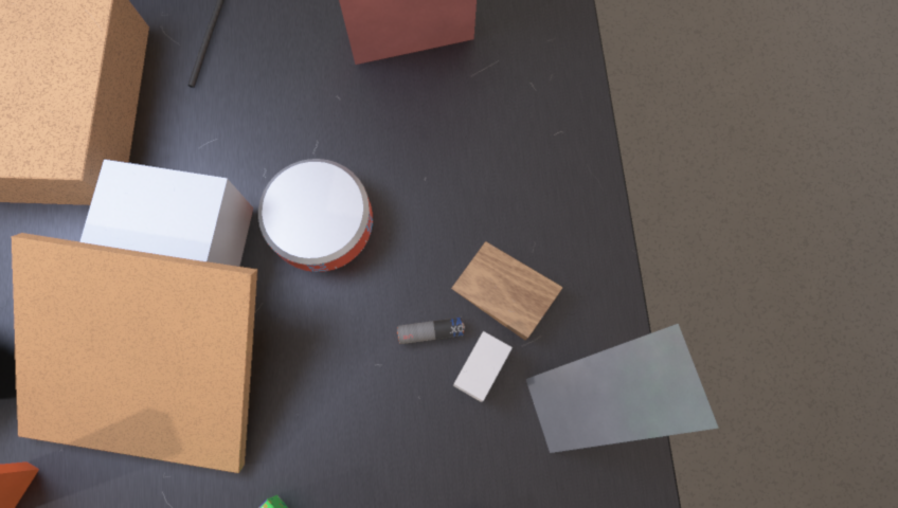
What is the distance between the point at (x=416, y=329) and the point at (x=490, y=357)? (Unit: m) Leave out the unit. 0.06
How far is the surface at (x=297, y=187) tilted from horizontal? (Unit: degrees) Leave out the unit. 0
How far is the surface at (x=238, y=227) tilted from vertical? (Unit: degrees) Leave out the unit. 0
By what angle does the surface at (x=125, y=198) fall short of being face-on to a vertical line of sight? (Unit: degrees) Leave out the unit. 0
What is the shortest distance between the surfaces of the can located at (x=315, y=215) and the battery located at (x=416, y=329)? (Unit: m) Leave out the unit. 0.06
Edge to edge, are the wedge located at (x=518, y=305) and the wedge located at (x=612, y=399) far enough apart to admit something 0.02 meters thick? yes
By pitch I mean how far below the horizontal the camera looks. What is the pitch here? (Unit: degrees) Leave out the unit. 76
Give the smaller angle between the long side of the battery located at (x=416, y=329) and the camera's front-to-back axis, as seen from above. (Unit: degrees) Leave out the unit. 81
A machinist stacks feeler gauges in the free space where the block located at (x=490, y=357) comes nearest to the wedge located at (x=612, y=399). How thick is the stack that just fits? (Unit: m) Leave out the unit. 0.02
